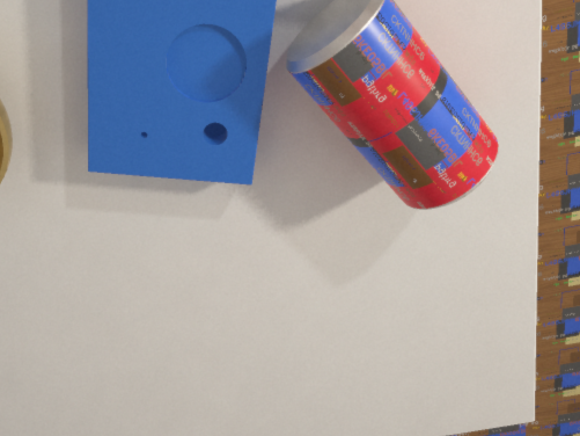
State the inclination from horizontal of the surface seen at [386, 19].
About 46 deg
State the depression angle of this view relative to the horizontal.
About 58 deg
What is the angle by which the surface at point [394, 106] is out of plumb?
About 90 deg
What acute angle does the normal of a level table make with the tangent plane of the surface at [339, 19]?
About 0 deg
